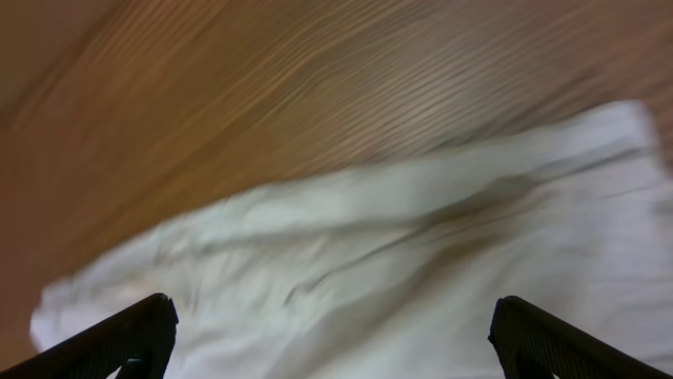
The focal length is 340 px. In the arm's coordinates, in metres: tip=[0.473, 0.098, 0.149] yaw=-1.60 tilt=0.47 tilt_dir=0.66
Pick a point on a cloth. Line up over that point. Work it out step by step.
Cloth: pixel (334, 275)
Spot straight below the gripper: (401, 222)
Offset right in the image ≈ -0.050 m
Offset up in the image ≈ -0.044 m
Image right, in the arm's axes = (cos(yaw), sin(yaw)) = (cos(-1.60), sin(-1.60)) = (-0.029, -1.000)
Image up, in the arm's axes = (-sin(yaw), cos(yaw)) = (1.000, -0.029)
Move = offset right · image right + offset up · image up = -0.050 · (-0.029, -1.000) + (-0.044) · (1.000, -0.029) = (-0.043, 0.051) m
New position = tip + move = (0.473, 0.098) + (-0.043, 0.051) = (0.430, 0.149) m
Length of the move = √((-0.043)² + 0.051²) = 0.067 m
Lined up before the move (within 0.02 m)? 0.067 ≥ 0.02, so no
